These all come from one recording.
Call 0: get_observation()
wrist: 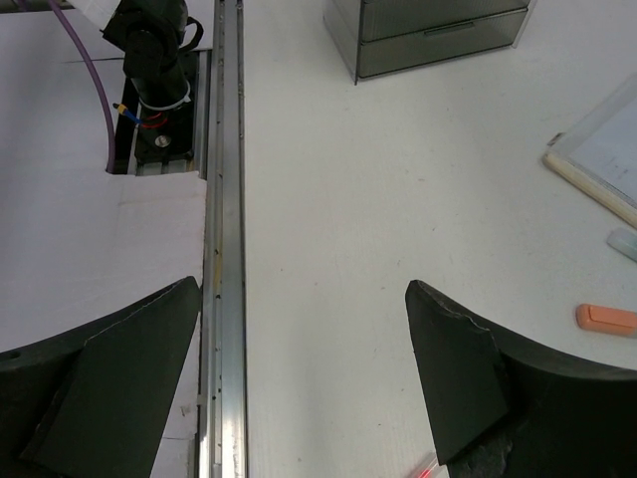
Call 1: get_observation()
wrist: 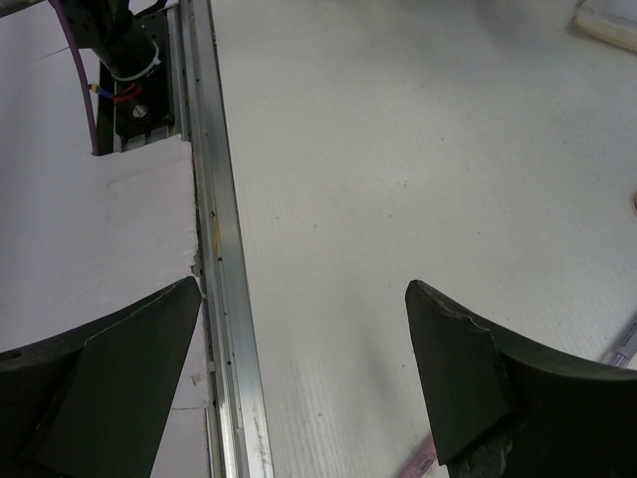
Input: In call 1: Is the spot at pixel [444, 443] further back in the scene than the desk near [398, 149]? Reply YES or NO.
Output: NO.
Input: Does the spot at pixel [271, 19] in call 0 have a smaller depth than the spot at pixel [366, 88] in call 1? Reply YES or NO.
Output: NO.
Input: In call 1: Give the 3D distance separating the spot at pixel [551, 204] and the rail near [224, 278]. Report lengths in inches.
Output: 11.1 inches.
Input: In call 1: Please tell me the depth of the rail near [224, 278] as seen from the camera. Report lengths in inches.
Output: 14.0 inches.
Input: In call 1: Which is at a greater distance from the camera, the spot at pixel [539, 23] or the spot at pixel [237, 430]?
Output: The spot at pixel [539, 23].
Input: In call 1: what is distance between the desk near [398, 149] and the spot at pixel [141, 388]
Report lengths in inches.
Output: 12.2 inches.
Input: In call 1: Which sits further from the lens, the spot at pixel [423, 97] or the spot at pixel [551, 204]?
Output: The spot at pixel [423, 97].
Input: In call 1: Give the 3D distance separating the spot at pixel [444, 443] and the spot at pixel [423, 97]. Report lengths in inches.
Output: 13.4 inches.
